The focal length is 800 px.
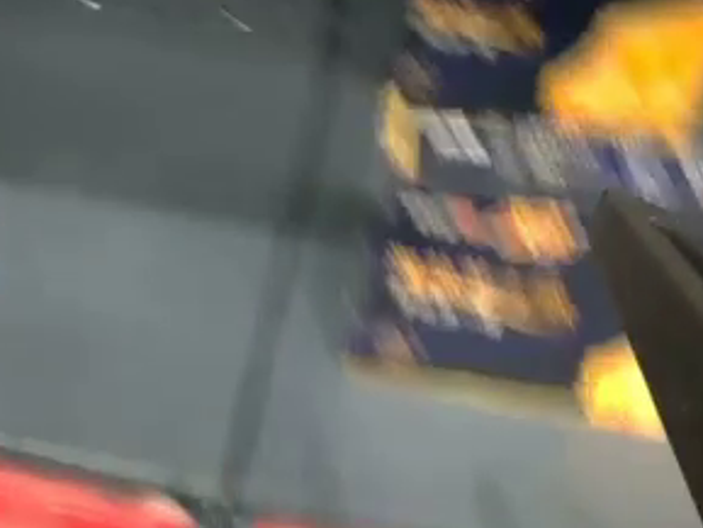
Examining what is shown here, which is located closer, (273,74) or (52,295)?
(52,295)

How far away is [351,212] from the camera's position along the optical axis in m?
0.38

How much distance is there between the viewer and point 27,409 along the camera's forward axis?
11.37 inches

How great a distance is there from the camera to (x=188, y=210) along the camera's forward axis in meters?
0.36

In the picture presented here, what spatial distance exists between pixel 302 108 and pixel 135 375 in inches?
6.92

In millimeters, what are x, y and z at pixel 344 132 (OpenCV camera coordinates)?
(-5, -67, 407)

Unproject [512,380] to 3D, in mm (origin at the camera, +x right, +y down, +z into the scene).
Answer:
(61, 45, 325)

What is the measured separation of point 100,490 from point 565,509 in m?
0.17

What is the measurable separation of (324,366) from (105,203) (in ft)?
0.42

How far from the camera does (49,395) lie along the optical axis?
0.29m

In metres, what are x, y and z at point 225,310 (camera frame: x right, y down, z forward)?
(-0.054, 0.019, 0.332)

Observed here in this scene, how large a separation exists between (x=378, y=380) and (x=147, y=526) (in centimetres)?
10.6

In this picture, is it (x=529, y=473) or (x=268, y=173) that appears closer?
(x=529, y=473)

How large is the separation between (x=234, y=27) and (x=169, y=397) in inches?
9.37

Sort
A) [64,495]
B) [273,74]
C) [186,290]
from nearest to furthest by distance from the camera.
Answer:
[64,495]
[186,290]
[273,74]

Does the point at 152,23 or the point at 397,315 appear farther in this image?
the point at 152,23

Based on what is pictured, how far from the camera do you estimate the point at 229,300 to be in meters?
0.34

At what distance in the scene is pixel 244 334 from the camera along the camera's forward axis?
0.33 meters

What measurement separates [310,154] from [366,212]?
44 millimetres

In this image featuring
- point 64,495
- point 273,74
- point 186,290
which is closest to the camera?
point 64,495

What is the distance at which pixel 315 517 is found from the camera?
28.5 centimetres

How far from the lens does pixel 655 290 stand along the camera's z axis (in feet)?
0.36

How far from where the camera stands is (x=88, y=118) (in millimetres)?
388
